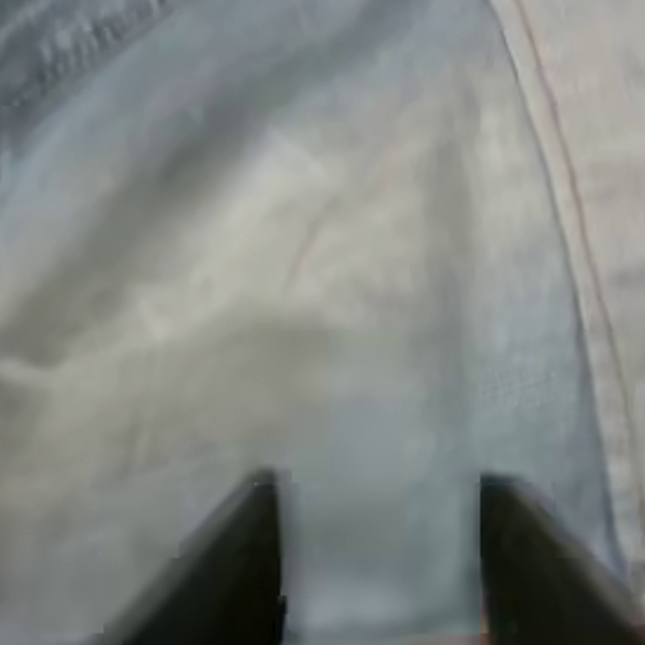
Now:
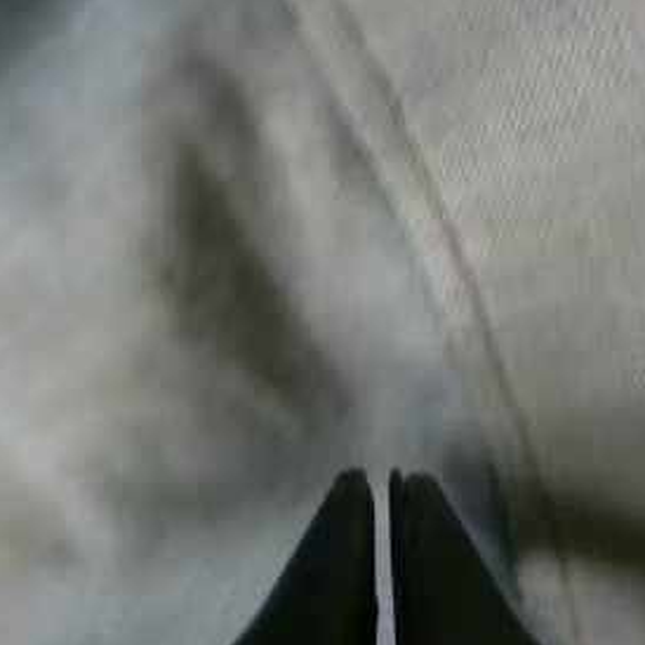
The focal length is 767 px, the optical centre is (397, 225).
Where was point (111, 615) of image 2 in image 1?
[324, 430]
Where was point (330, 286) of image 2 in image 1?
[493, 200]
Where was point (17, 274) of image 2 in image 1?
[294, 203]
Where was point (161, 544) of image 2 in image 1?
[370, 370]
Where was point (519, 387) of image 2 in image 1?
[598, 248]
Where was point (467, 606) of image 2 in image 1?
on the gripper
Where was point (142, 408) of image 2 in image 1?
[369, 280]
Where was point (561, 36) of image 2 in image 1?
[622, 67]
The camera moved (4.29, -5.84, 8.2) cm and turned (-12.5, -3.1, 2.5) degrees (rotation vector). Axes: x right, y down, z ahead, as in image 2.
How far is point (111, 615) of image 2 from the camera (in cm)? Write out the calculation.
Same point in image 1: (324, 430)
Lens distortion: small
Corrected for the turn = (324, 430) rotated by (12.5, 3.1, -2.5) degrees = (373, 260)
Disparity in y = 260 − 615 = -355 px
Pixels from centre = 260 − 225 = 35 px
Depth = (focal length × move down − pixels from centre × move ahead) ÷ disparity = (767 × (-5.84) − 35 × 8.2) ÷ (-355) = (-4479.28 − 287) ÷ (-355) = -4766.28 ÷ (-355) = 13.4 cm
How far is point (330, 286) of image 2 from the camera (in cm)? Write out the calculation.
Same point in image 1: (493, 200)
Lens distortion: small
Corrected for the turn = (493, 200) rotated by (12.5, 3.1, -2.5) degrees = (534, 22)
Disparity in y = 22 − 286 = -264 px
Pixels from centre = 22 − 225 = -203 px
Depth = (focal length × move down − pixels from centre × move ahead) ÷ disparity = (767 × (-5.84) − (-203) × 8.2) ÷ (-264) = (-4479.28 − (-1664.6)) ÷ (-264) = -2814.68 ÷ (-264) = 10.7 cm
